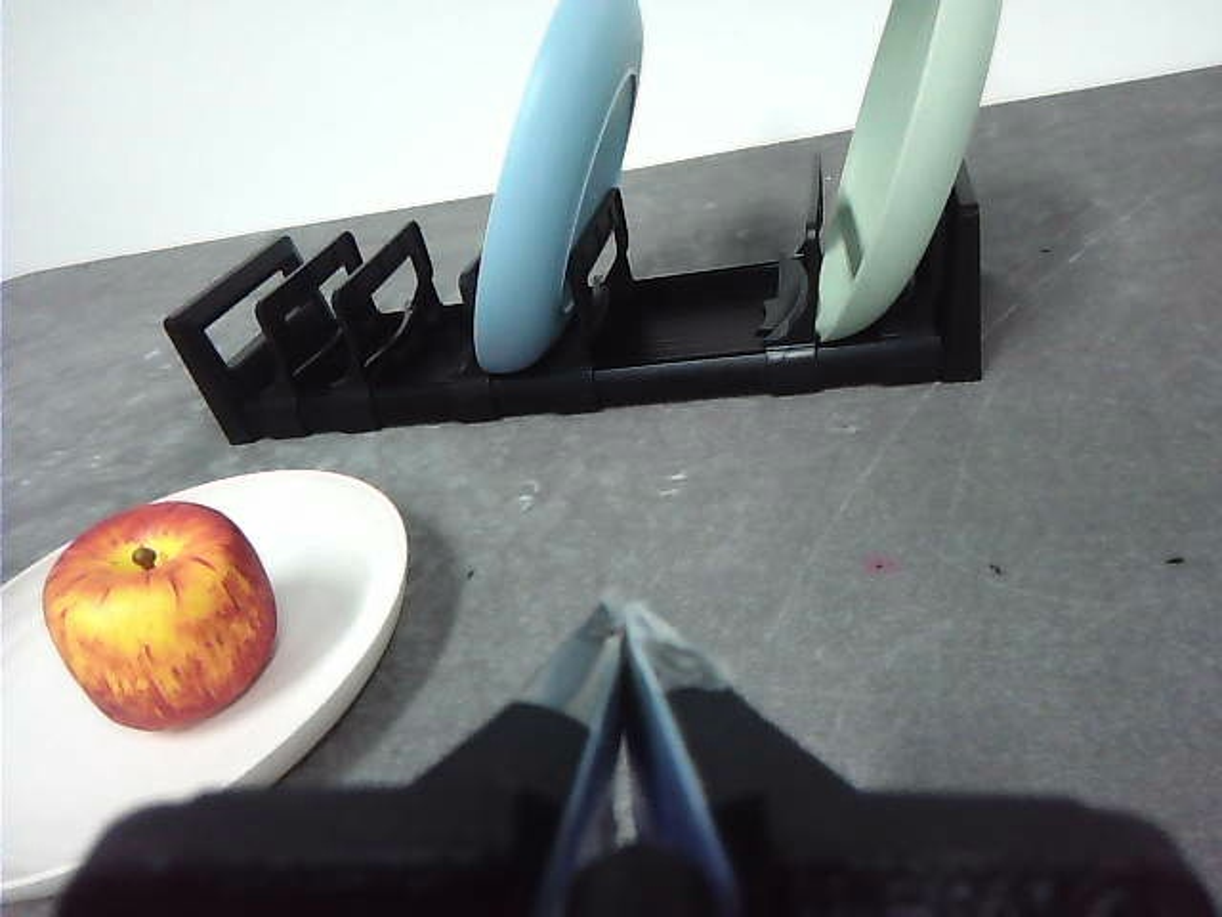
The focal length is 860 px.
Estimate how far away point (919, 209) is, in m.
0.32
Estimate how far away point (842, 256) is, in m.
0.44
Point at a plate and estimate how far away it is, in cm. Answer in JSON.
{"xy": [329, 539], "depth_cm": 37.6}
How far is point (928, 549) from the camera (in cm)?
30.4
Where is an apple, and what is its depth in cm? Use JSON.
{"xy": [159, 602], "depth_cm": 27.6}
